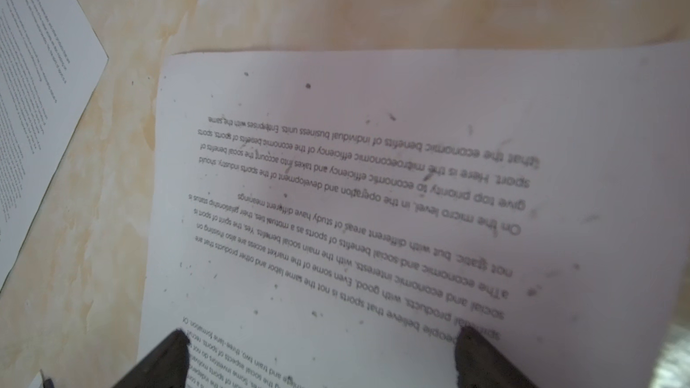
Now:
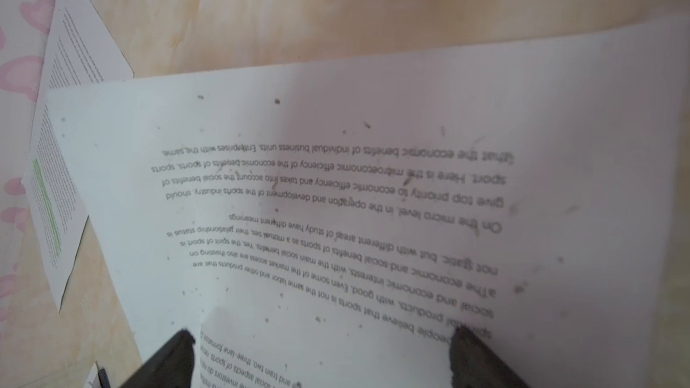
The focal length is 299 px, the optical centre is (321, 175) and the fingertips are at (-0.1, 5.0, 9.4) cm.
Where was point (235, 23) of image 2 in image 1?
[243, 30]
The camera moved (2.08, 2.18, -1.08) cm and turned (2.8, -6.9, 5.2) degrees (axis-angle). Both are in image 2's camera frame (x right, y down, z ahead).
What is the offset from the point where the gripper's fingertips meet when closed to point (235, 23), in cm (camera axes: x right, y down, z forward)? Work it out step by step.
Same point in image 1: (243, 30)
Lens distortion: small
Without the rotation = (243, 30) rotated by (-2.8, 6.9, -5.2) degrees = (270, 57)
Shift in x = 270 - 235 = 35 px
Pixels from centre = 270 - 321 = -51 px
Depth = (focal length · move right - pixels from centre · move ahead) / shift = (299 · 2.08 - (-51) · (-1.08)) / 35 = (621.92 - 55.08) / 35 = 566.84 / 35 = 16.2 cm
Right of the camera ≈ -4.7 cm
Down from the camera ≈ -7.8 cm
Offset = (right, down, depth) - fingertips = (-4.7, -7.8, 16.2) - (-0.1, 5.0, 9.4) = (-4.6, -12.8, 6.8) cm
Between the fingers? no
